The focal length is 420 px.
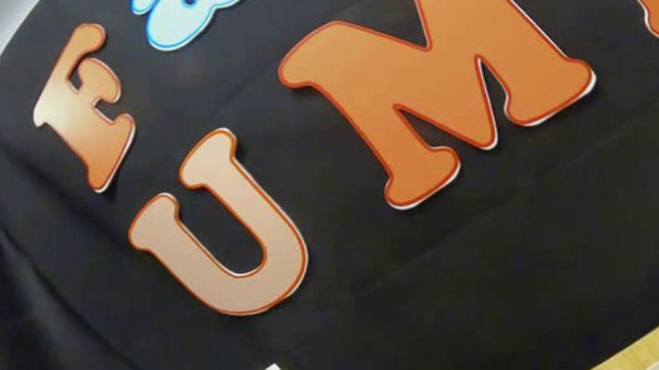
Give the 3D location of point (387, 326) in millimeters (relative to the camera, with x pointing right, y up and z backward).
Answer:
(93, -252, -610)

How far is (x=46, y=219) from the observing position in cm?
72.4

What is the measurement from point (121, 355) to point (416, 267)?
654 mm

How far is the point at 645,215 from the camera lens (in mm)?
481

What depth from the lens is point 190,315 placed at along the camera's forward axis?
709mm

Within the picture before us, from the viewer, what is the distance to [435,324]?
0.59m

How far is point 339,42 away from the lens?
1.774 ft

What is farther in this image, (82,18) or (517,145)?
(82,18)

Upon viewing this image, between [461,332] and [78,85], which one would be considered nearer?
[461,332]

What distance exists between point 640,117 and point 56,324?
113.1cm

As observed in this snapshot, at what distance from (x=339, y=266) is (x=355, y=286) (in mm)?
45

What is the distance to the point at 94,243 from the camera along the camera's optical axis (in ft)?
2.35

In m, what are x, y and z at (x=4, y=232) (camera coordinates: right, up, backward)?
(-0.777, -0.075, -0.748)

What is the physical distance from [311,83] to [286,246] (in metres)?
0.28

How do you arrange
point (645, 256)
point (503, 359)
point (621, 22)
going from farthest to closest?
point (503, 359)
point (645, 256)
point (621, 22)

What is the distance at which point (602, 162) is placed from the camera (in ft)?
1.60

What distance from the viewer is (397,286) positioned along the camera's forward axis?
0.59 meters

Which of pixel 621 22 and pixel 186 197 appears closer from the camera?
pixel 621 22

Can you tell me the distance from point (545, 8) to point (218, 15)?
47.0cm

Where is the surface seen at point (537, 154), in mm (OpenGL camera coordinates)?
(281, 59, -510)

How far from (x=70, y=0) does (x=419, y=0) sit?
66.5 centimetres

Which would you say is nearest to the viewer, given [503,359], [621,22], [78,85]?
[621,22]

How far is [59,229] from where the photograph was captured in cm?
72.2
